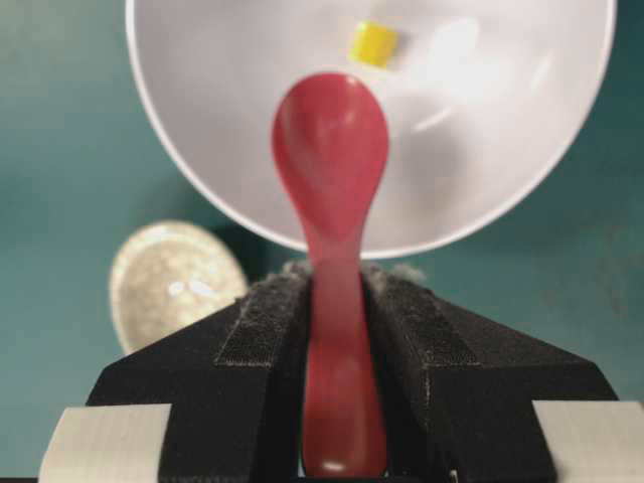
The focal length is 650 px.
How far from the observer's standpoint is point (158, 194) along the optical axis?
310 mm

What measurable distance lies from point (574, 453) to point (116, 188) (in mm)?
277

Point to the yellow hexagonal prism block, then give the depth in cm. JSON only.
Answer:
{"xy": [373, 42], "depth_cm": 25.0}

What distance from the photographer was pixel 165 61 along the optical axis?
0.24m

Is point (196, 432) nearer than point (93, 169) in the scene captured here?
Yes

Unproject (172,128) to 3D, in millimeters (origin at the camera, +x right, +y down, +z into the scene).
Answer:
(-52, -44, 234)

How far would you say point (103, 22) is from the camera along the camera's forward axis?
0.30m

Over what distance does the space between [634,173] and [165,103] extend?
184 millimetres

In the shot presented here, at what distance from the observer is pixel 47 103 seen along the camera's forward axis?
313mm

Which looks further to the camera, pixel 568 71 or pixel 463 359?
pixel 568 71

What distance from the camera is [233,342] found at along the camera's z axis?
0.325ft

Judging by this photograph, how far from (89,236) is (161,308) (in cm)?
5.4

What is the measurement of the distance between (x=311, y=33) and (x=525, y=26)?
0.08 m

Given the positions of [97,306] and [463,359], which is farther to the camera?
[97,306]

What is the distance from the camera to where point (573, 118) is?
8.09 inches

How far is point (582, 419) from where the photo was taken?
0.08 meters

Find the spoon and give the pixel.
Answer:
(332,151)

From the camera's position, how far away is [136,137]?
1.006ft

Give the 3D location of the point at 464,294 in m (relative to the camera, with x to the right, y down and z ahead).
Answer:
(0.064, 0.018, 0.286)
